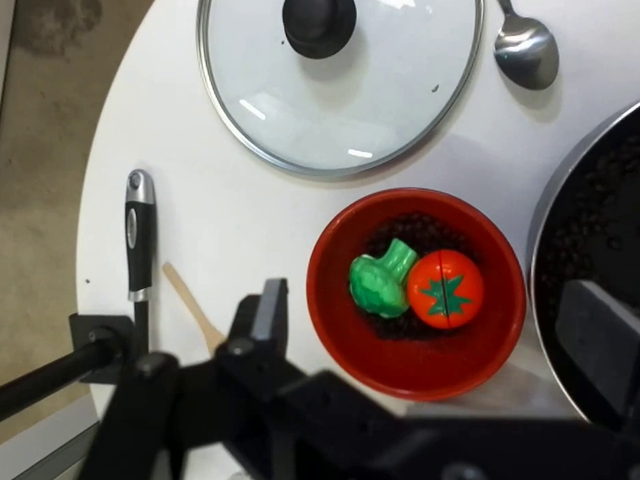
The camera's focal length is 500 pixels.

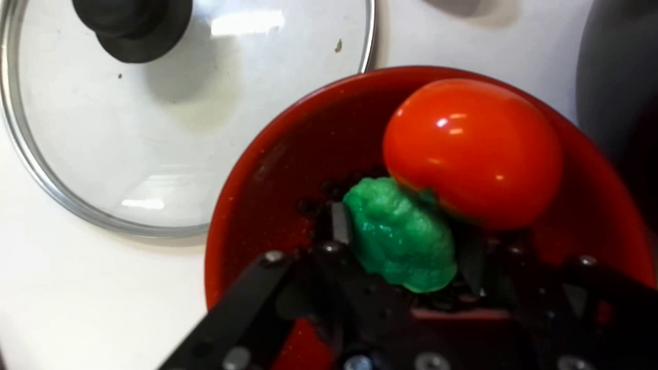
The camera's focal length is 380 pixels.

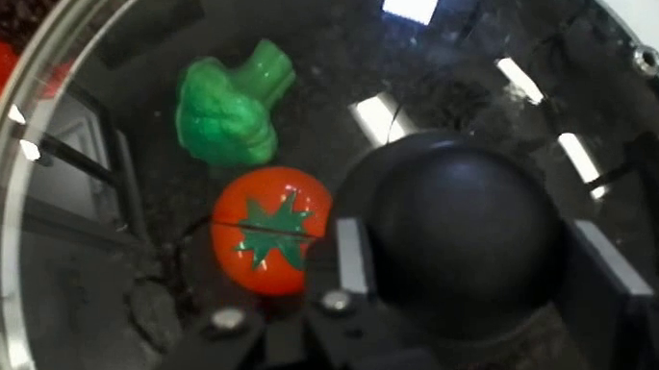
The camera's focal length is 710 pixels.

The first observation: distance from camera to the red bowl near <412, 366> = 38.4 centimeters.
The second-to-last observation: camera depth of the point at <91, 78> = 24.1 centimeters.
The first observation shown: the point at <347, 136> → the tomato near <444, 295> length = 16.0 centimeters.
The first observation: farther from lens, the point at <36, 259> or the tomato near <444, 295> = The point at <36, 259>.
